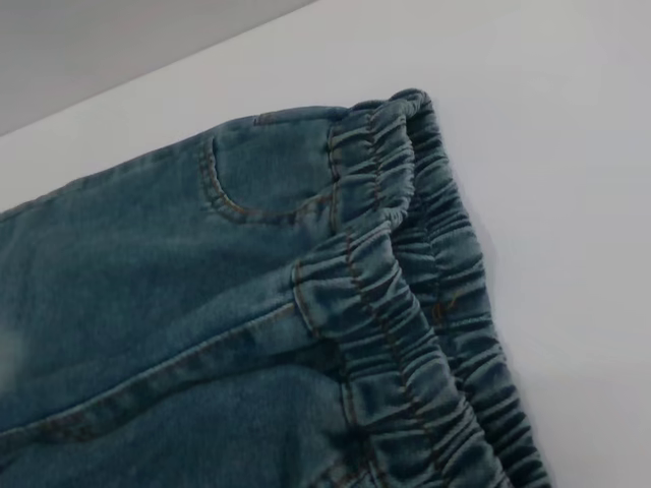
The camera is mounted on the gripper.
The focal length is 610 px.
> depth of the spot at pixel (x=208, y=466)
25.3 centimetres.
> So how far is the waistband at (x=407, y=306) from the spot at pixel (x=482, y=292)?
3.1 centimetres.
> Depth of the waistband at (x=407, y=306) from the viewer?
23.9 centimetres.
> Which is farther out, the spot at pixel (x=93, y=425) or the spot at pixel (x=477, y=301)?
The spot at pixel (x=93, y=425).
